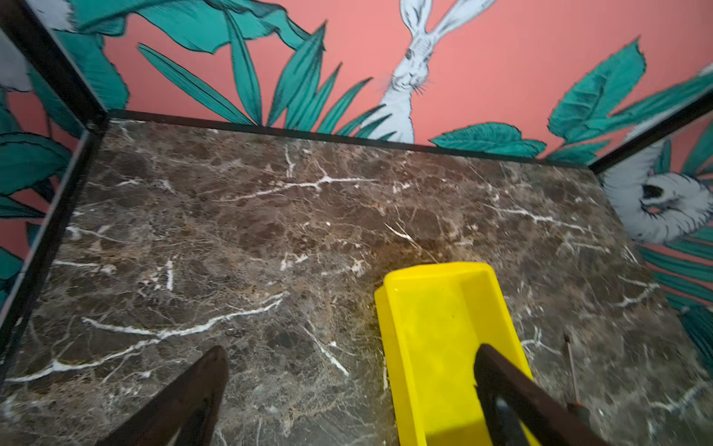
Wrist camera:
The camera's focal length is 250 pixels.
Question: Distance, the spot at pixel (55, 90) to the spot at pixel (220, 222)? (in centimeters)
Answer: About 30.5 centimeters.

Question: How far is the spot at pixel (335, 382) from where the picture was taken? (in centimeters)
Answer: About 33.0 centimeters.

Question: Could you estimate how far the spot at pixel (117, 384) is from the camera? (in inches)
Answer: About 10.9 inches.

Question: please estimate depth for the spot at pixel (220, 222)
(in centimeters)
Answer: About 38.2 centimeters.

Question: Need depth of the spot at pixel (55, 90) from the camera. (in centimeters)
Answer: About 37.4 centimeters.

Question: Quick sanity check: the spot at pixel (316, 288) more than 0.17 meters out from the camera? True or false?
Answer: True.

